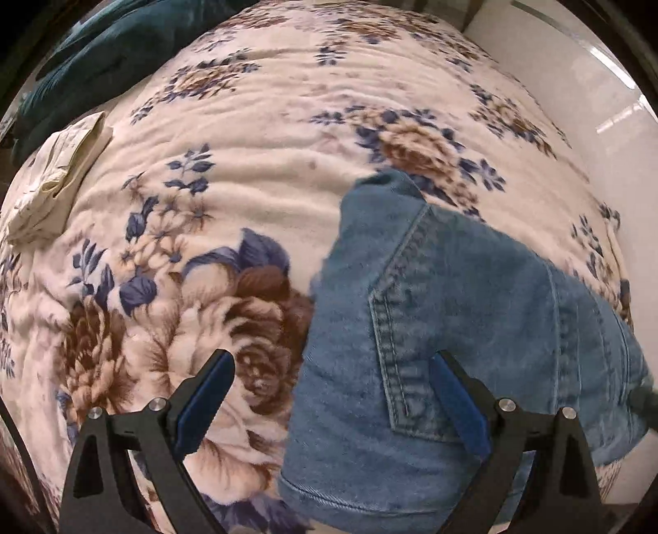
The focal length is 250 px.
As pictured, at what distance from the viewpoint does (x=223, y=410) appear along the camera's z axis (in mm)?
152

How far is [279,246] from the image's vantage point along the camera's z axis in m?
0.200

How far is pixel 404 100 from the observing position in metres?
0.280

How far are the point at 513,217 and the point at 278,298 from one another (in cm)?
26.5

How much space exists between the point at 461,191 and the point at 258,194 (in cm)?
20.5

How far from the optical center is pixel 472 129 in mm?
276

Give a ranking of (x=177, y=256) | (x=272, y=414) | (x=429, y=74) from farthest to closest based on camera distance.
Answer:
(x=429, y=74) > (x=177, y=256) > (x=272, y=414)

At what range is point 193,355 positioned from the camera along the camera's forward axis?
163 millimetres

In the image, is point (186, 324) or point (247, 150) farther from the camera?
point (247, 150)

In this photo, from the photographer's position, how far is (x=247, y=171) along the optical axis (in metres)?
0.224

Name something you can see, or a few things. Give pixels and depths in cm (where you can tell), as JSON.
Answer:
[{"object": "floral blanket", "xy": [255, 136], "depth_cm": 24.1}, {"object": "white wall", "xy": [609, 103]}, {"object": "folded jeans", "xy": [473, 329]}, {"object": "cream folded cloth", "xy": [54, 181]}]

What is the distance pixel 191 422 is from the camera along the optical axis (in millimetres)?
64

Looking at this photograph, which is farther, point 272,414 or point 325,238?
point 325,238

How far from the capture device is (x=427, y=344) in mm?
101

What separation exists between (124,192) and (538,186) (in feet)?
1.780

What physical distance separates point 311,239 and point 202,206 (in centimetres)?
11.1

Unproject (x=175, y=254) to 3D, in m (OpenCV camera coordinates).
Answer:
(-0.135, -0.020, 0.189)

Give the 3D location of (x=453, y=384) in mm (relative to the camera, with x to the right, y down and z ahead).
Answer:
(46, 40, 79)
